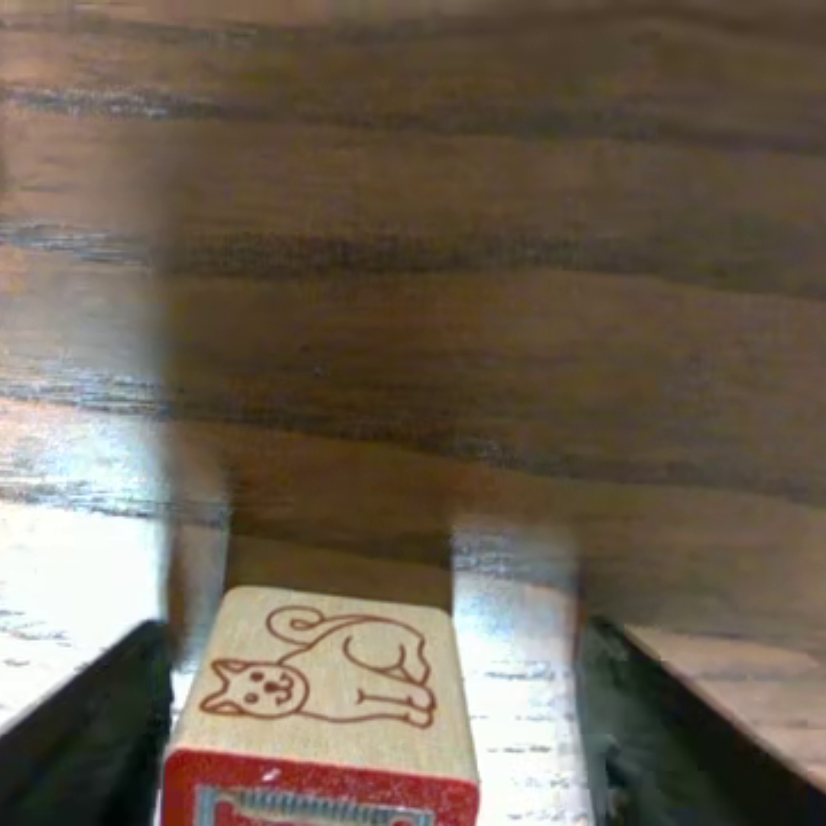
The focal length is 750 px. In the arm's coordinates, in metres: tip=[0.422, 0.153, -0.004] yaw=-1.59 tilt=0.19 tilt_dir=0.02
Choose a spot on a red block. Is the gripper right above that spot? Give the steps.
Red block: pixel (329, 687)
Where the gripper would land: (359, 660)
Error right in the picture ≈ -0.003 m
Error up in the picture ≈ 0.009 m, after correcting for the viewing angle (in raw pixels, the point is below the landing spot)
Picture right, in the arm's axes = (cos(yaw), sin(yaw)) = (cos(-1.59), sin(-1.59)) = (-0.019, -1.000)
Picture up, in the arm's axes = (-sin(yaw), cos(yaw)) = (1.000, -0.019)
Move = error right × picture right + error up × picture up = -0.003 × (-0.019, -1.000) + 0.009 × (1.000, -0.019) = (0.009, 0.003) m
New position = tip + move = (0.422, 0.153) + (0.009, 0.003) = (0.431, 0.156) m
Length of the move = √(0.009² + 0.003²) = 0.009 m
Lined up (within 0.02 m)? 0.009 < 0.02, so yes
